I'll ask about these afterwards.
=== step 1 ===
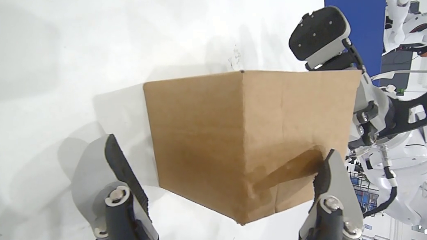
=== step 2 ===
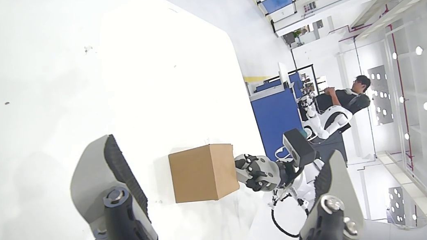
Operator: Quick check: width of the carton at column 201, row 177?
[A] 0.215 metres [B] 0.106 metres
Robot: B
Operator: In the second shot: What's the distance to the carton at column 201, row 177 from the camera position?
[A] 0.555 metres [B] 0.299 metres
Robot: B
